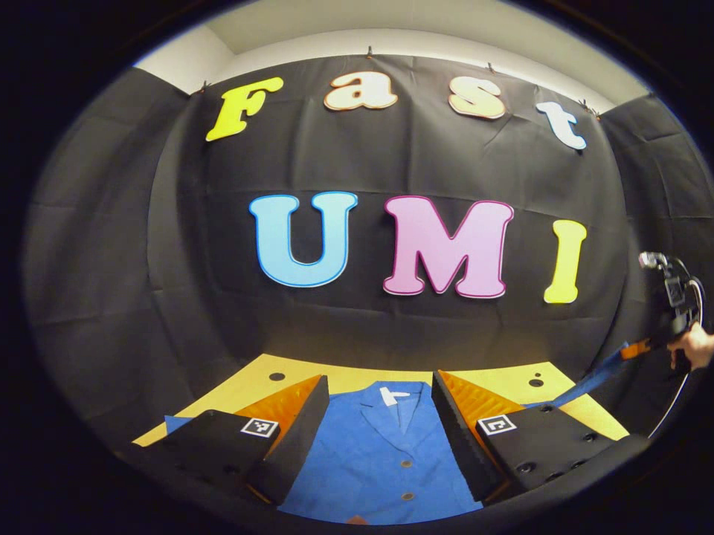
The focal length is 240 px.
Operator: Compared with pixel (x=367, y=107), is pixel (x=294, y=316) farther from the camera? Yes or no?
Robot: yes
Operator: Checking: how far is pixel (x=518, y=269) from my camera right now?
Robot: 54.2 cm
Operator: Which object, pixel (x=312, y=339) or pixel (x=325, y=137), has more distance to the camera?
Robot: pixel (x=312, y=339)
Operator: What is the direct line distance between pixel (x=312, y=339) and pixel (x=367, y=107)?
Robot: 81.8 cm
